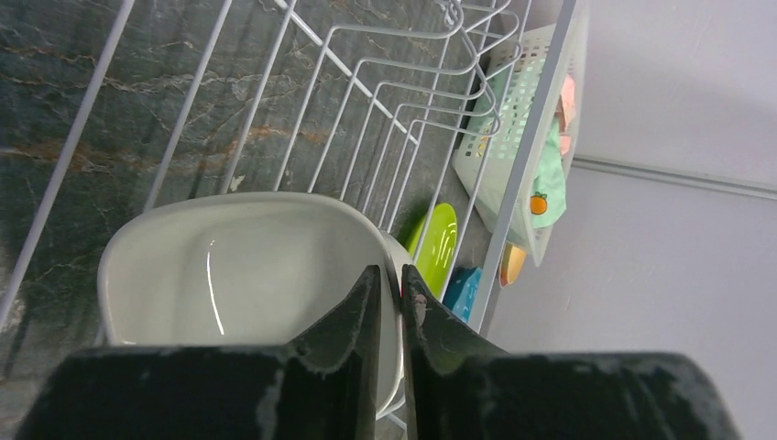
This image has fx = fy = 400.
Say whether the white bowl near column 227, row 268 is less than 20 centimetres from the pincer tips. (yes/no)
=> Yes
